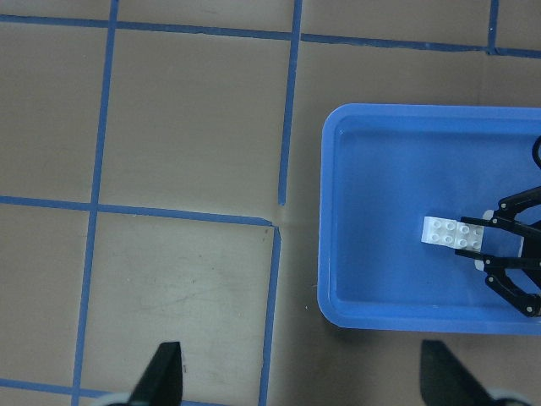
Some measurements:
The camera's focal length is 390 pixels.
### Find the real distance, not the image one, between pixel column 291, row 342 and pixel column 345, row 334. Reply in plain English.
About 2.7 in apart.

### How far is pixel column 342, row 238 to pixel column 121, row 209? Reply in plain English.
It's about 11.3 in.

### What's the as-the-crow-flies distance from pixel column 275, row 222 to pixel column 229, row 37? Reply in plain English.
~9.7 in

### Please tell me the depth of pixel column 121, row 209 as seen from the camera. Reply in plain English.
Roughly 20.0 in.

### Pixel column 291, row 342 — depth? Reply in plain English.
That's 19.4 in.

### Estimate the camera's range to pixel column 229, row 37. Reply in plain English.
20.0 in or so.

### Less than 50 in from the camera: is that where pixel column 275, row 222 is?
Yes

